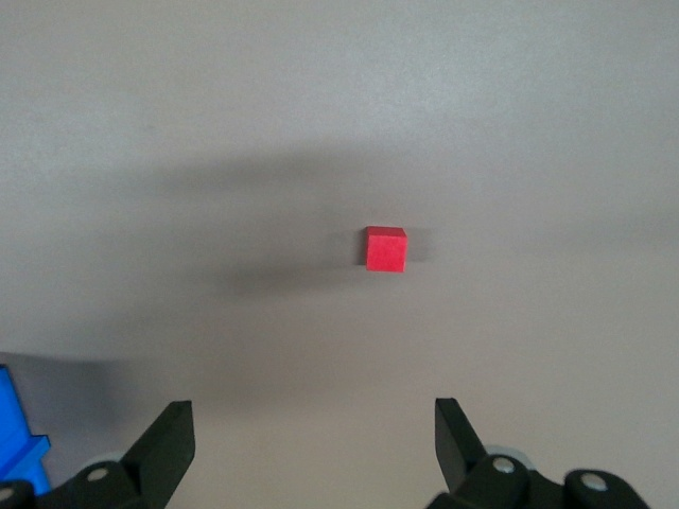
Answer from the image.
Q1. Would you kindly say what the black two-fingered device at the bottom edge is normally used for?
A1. Gripping and holding objects

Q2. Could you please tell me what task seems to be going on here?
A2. A robot gripper seems to be getting ready to pick up a small red cube.

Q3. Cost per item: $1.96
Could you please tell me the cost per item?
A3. The cost per item is $1.96.

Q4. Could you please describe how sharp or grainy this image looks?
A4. The image is fairly clear but a little soft and grainy.

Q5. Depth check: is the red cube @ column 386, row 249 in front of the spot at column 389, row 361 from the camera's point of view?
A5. Yes

